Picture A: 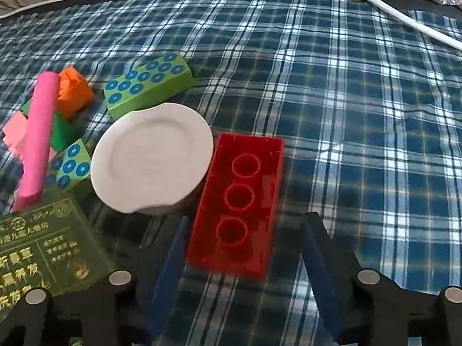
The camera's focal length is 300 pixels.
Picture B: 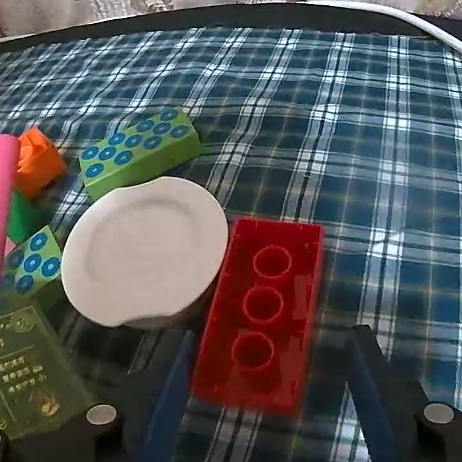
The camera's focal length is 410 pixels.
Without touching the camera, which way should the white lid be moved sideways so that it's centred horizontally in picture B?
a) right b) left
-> a
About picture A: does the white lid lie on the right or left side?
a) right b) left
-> b
